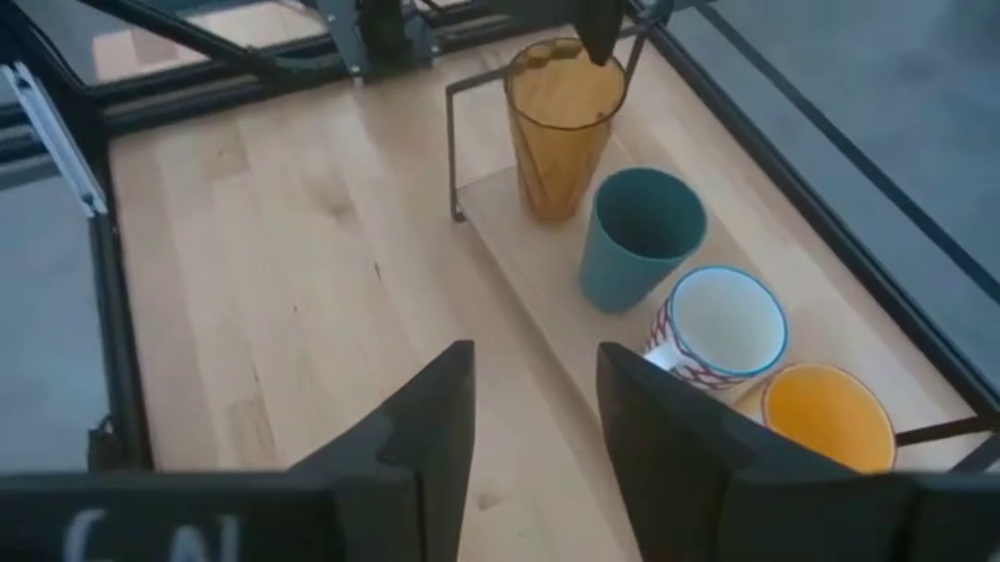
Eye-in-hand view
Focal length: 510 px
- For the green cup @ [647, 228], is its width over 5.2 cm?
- yes
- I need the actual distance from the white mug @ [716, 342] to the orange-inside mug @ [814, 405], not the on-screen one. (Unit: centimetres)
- 9.9 cm
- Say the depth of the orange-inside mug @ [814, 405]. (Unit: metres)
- 0.370 m
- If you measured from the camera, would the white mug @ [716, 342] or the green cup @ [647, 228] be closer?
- the white mug
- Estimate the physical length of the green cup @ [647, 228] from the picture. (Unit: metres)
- 0.121 m
